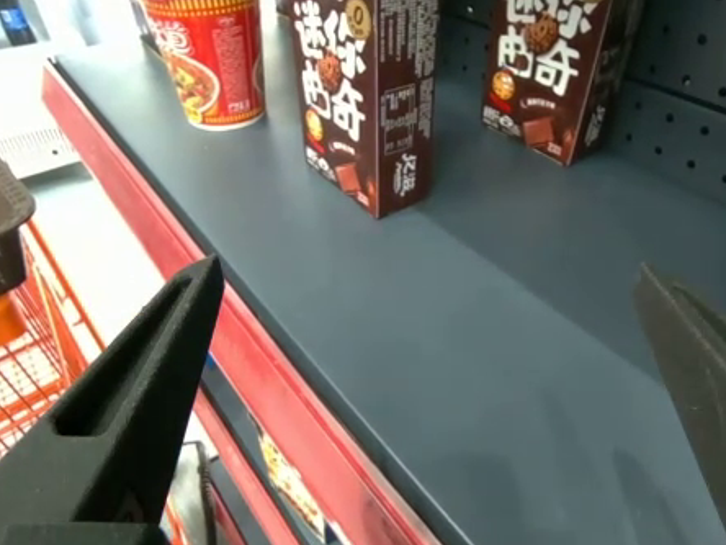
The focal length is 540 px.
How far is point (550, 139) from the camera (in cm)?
38.5
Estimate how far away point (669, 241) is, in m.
0.308
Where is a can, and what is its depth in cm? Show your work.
Position in the image: (205, 28)
Endpoints: (167, 65), (260, 60)
Size in pixels = sqrt((260 - 167)^2 + (65 - 60)^2) = 93 px
Actual size: about 6.5 cm
Depth = focal length * actual size / size in pixels = 540 * 6.5 / 93 = 37.7 cm
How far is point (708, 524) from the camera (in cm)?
19.3
